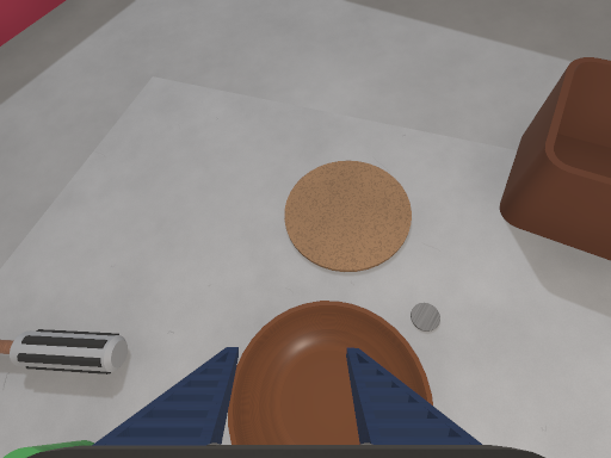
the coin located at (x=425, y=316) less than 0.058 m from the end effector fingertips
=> No
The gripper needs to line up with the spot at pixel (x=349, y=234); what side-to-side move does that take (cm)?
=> Right 4.3 cm
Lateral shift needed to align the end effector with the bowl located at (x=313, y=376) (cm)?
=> Right 1.2 cm
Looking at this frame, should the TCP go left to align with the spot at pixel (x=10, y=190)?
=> Yes
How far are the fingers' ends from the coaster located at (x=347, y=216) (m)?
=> Roughly 0.158 m
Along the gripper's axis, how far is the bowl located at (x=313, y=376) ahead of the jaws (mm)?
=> Roughly 66 mm
